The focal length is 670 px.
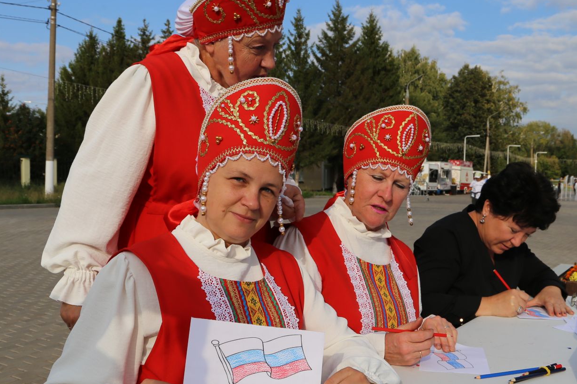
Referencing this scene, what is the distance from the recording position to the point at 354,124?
10.5 ft

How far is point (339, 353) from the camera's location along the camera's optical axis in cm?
221

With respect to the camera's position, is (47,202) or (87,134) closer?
(87,134)

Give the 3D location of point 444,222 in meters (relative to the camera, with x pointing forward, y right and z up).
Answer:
(3.96, 0.94, -0.18)

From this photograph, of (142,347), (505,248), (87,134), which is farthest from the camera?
(505,248)

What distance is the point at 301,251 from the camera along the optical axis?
9.06 feet

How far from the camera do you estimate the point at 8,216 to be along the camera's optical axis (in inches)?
789

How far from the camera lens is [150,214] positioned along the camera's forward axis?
2457 mm

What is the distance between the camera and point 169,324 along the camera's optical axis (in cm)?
192

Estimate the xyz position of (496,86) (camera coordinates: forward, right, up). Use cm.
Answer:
(7596, 2369, 1208)

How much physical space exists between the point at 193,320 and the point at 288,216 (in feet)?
2.89

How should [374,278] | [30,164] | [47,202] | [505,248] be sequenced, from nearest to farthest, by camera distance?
[374,278]
[505,248]
[47,202]
[30,164]

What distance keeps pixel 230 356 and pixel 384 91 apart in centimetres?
4490

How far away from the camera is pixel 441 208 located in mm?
27814

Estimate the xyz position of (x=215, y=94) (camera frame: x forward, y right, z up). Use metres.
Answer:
(2.57, -0.27, 0.37)

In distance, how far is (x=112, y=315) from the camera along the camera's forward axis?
72.0 inches

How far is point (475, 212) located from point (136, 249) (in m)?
2.65

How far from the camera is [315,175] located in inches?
1863

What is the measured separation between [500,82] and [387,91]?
36.9 metres

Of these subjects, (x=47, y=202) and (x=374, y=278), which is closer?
(x=374, y=278)

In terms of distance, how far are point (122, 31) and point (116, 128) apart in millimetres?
36812

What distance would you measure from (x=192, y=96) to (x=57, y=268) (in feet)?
2.55

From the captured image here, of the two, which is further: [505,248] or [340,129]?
[340,129]
